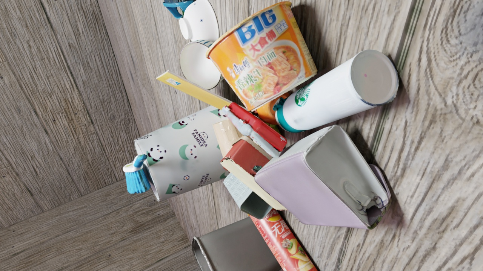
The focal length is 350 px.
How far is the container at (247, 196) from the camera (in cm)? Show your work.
Endpoints: (223, 180), (265, 216)
Actual size ~ 13.4 cm
Size in the image = sqrt((265 - 223)**2 + (216 - 180)**2) = 55 px
Distance = focal length * actual size / size in the image = 350 * 13.4 / 55 = 85.3 cm
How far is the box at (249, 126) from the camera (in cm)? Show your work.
Endpoints: (222, 107), (280, 152)
Actual size ~ 13.6 cm
Size in the image = sqrt((280 - 222)**2 + (152 - 107)**2) = 73 px
Distance = focal length * actual size / size in the image = 350 * 13.6 / 73 = 65.2 cm
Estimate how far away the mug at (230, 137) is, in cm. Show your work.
Endpoints: (222, 156), (253, 142)
Actual size ~ 8.4 cm
Size in the image = sqrt((253 - 222)**2 + (156 - 142)**2) = 34 px
Distance = focal length * actual size / size in the image = 350 * 8.4 / 34 = 86.5 cm
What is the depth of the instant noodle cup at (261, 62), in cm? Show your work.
Endpoints: (224, 78), (302, 35)
Actual size ~ 13.7 cm
Size in the image = sqrt((302 - 224)**2 + (78 - 35)**2) = 89 px
Distance = focal length * actual size / size in the image = 350 * 13.7 / 89 = 53.9 cm
